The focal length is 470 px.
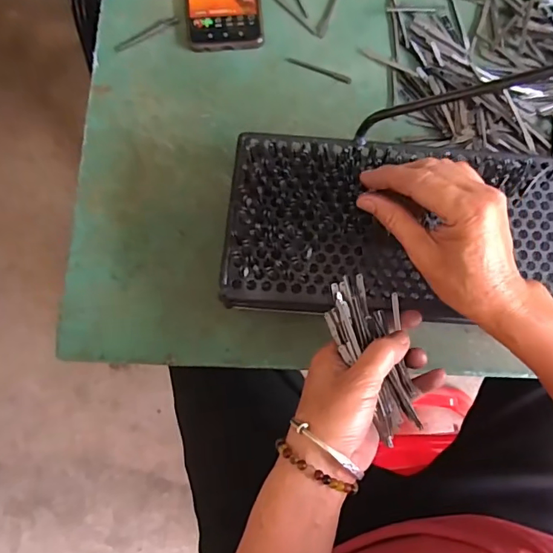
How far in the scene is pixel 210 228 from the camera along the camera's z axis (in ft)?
1.51

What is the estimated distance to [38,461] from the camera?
40.74 inches

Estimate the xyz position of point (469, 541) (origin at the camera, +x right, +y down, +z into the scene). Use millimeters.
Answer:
(148, 203, 333)

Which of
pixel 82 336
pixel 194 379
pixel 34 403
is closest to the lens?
pixel 82 336

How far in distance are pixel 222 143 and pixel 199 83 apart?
68 millimetres

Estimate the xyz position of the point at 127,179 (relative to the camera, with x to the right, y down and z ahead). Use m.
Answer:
(-0.139, -0.092, 0.476)

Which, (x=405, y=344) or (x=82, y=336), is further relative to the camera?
(x=82, y=336)

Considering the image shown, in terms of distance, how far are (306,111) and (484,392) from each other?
0.37 metres

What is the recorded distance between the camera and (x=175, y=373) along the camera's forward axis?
21.59 inches

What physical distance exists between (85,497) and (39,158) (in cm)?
74.5

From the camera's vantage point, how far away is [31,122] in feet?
3.62

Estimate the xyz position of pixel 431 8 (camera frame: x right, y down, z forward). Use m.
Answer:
(0.166, -0.283, 0.487)

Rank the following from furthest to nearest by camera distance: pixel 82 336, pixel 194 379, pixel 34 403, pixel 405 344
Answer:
pixel 34 403 → pixel 194 379 → pixel 82 336 → pixel 405 344

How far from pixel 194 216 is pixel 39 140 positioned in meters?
0.80

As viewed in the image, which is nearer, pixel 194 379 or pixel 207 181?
pixel 207 181

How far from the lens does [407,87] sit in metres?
0.47

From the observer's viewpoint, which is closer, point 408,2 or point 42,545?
point 408,2

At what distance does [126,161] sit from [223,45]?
0.502ft

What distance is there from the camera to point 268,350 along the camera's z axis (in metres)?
0.43

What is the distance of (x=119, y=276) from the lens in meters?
0.46

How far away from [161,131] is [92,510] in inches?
35.89

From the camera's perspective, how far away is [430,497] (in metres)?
0.44

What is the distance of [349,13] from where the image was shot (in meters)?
0.50
